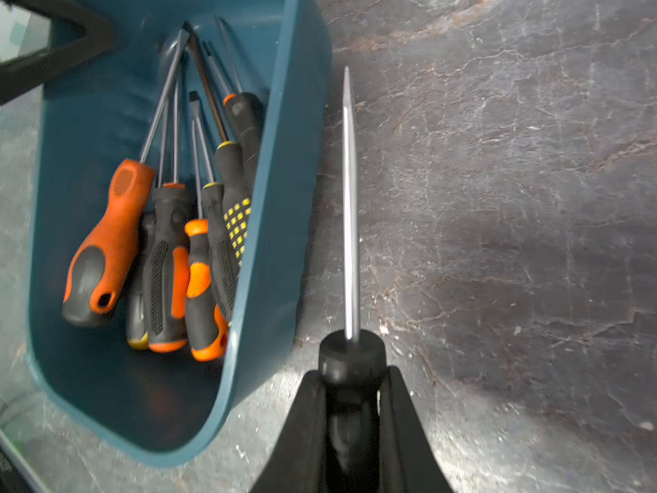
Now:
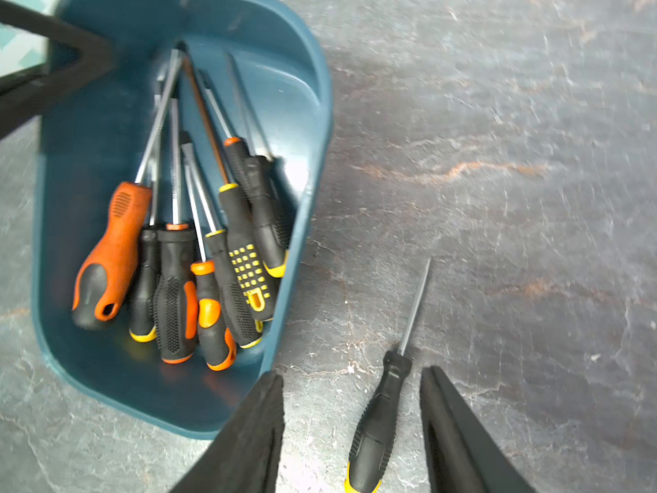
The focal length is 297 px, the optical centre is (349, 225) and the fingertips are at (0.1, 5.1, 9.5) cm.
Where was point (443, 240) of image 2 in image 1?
[492, 107]
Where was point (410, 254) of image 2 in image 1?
[441, 146]
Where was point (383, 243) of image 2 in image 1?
[397, 142]
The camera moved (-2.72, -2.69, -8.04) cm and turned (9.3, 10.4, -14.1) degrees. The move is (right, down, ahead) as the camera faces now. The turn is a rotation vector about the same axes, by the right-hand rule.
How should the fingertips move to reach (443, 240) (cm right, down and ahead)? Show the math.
Match in image 1: (492, 107)
Lens distortion: small, but non-square pixels can throw off triangulation
Estimated depth ≈ 25.7 cm
Right of the camera = (x - centre x) × depth / focal length = (443 - 349) × 25.7 / 297 = 8.1 cm
Down from the camera = (y - centre y) × depth / focal length = (240 - 225) × 25.7 / 297 = 1.3 cm
From the fingertips = (right, down, depth) - fingertips = (8.1, 1.3, 25.7) - (0.1, 5.1, 9.5) = (8.0, -3.8, 16.2) cm
Between the fingers? no
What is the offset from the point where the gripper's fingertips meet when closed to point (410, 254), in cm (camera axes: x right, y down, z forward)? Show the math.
Match in image 1: (441, 146)
Lens distortion: small, but non-square pixels can throw off triangulation
Estimated depth ≈ 25.6 cm
Right of the camera ≈ 5.3 cm
Down from the camera ≈ 2.3 cm
From the fingertips = (right, down, depth) - fingertips = (5.3, 2.3, 25.6) - (0.1, 5.1, 9.5) = (5.2, -2.8, 16.1) cm
Between the fingers? no
